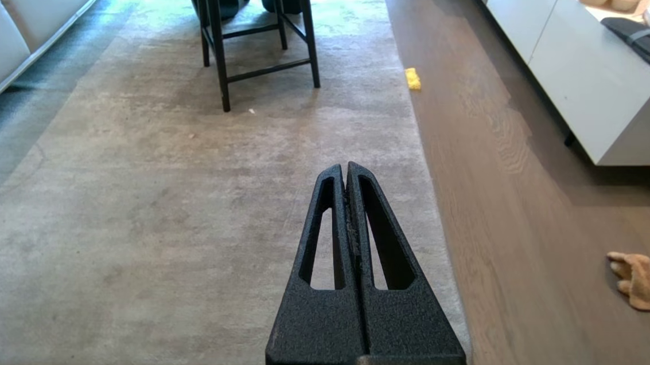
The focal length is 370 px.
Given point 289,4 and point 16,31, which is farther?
point 289,4

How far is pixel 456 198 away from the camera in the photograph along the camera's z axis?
3.875ft

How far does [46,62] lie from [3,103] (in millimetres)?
321

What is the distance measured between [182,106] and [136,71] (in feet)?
1.259

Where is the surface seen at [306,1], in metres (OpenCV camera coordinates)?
(-0.066, -0.632, 1.317)

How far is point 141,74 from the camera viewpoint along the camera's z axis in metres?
1.648

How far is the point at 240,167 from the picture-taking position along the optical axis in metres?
1.254

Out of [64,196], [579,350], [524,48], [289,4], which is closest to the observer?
[579,350]

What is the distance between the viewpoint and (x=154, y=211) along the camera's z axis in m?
1.121

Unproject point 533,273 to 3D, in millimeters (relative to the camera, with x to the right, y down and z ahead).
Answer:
(555, 244, 1002)

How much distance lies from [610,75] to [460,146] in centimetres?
45.3

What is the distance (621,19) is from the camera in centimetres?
106.0

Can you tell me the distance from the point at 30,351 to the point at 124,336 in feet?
0.707

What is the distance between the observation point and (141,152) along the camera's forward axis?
1.301m

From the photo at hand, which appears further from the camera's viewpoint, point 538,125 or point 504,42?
point 504,42

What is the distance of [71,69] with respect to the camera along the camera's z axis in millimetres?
1672

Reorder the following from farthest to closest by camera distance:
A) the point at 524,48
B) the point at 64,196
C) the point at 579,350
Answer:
the point at 524,48, the point at 64,196, the point at 579,350

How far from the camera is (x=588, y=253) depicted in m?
1.047

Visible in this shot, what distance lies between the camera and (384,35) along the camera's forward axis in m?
1.919

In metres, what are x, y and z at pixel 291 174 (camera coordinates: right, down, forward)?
(-0.113, -0.026, 1.236)

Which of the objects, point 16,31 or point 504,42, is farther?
point 504,42

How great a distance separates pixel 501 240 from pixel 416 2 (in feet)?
5.500

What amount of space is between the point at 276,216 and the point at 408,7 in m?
1.647
